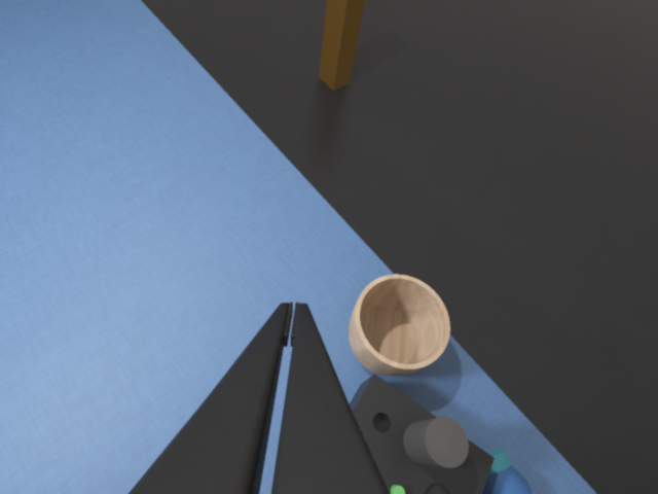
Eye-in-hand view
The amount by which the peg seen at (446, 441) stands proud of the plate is 54 mm.
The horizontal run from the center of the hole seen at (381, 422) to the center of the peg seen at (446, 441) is 39 mm.
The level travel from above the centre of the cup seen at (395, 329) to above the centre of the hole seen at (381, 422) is 96 mm.
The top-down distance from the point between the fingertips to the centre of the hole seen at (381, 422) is 91 mm.
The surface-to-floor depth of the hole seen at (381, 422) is 13 mm.
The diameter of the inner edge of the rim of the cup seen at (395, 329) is 88 mm.
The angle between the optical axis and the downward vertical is 29 deg.
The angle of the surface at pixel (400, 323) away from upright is 90 deg.
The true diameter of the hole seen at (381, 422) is 16 mm.
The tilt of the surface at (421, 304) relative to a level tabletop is 87 deg.
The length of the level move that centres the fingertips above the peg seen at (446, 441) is 130 mm.
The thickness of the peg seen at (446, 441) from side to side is 34 mm.
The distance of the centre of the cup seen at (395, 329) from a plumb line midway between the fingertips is 130 mm.
